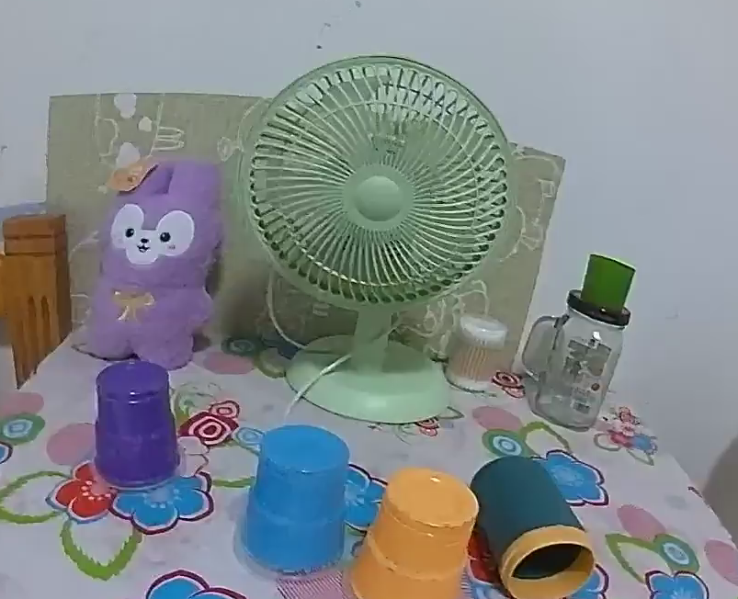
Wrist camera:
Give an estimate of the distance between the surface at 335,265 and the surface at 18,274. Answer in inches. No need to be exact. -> 15 inches
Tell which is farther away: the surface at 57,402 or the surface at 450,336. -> The surface at 450,336
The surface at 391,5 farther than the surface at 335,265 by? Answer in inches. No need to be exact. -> 5 inches
